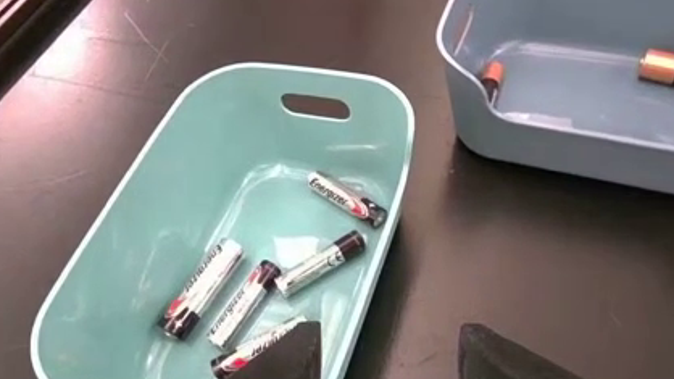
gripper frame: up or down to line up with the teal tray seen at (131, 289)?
Shift down.
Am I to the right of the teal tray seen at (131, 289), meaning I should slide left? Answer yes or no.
yes
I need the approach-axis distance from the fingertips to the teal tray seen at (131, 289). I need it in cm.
That'd be 10 centimeters.
